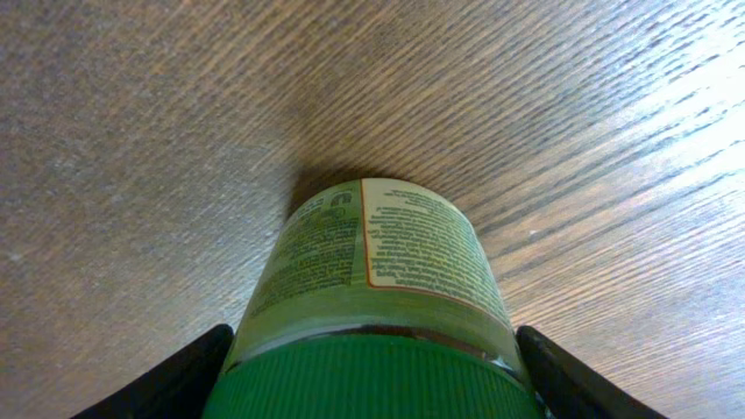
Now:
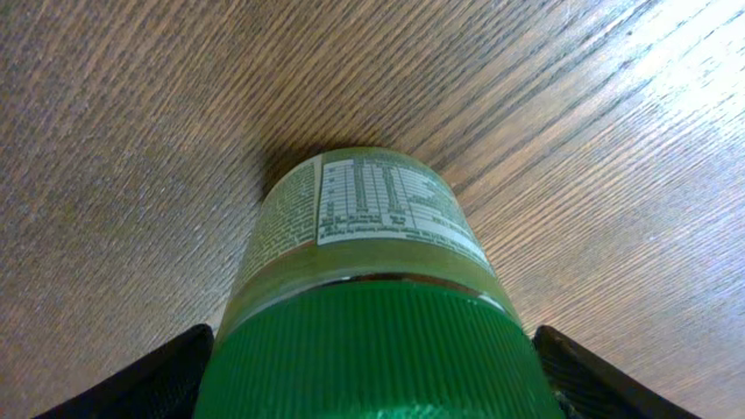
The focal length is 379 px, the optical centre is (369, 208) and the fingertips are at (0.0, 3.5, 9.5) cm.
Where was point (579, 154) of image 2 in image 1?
[664, 223]
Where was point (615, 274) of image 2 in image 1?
[672, 345]
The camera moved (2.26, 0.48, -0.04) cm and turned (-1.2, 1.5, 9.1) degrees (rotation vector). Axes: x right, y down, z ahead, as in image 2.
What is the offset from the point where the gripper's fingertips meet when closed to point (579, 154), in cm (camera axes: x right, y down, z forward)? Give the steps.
Same point in image 1: (664, 223)
Lens distortion: small
Corrected for the turn = (664, 223) rotated by (1.2, -1.5, -9.1) degrees = (647, 170)
Disparity in x = 647 − 579 = 68 px
Pixels from centre = 647 − 369 = 278 px
Depth = (focal length × move right − pixels from centre × move ahead) ÷ disparity = (379 × 2.26 − 278 × (-0.04)) ÷ 68 = (856.54 − (-11.12)) ÷ 68 = 867.66 ÷ 68 = 12.8 cm
Right of the camera = (x − centre x) × depth ÷ focal length = (579 − 369) × 12.8 ÷ 379 = 7.1 cm
Down from the camera = (y − centre y) × depth ÷ focal length = (154 − 208) × 12.8 ÷ 379 = -1.8 cm
Offset = (right, down, depth) − fingertips = (7.1, -1.8, 12.8) − (0.0, 3.5, 9.5) = (7.1, -5.3, 3.3) cm
Would the fingertips close on that exact spot? no
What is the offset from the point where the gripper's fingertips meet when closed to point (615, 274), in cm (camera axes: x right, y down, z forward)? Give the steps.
Same point in image 1: (672, 345)
Lens distortion: small
Corrected for the turn = (672, 345) rotated by (1.2, -1.5, -9.1) degrees = (671, 286)
Disparity in x = 671 − 615 = 56 px
Pixels from centre = 671 − 369 = 302 px
Depth = (focal length × move right − pixels from centre × move ahead) ÷ disparity = (379 × 2.26 − 302 × (-0.04)) ÷ 56 = (856.54 − (-12.08)) ÷ 56 = 868.62 ÷ 56 = 15.5 cm
Right of the camera = (x − centre x) × depth ÷ focal length = (615 − 369) × 15.5 ÷ 379 = 10.1 cm
Down from the camera = (y − centre y) × depth ÷ focal length = (274 − 208) × 15.5 ÷ 379 = 2.7 cm
Offset = (right, down, depth) − fingertips = (10.1, 2.7, 15.5) − (0.0, 3.5, 9.5) = (10.1, -0.8, 6.0) cm
Would the fingertips close on that exact spot? no
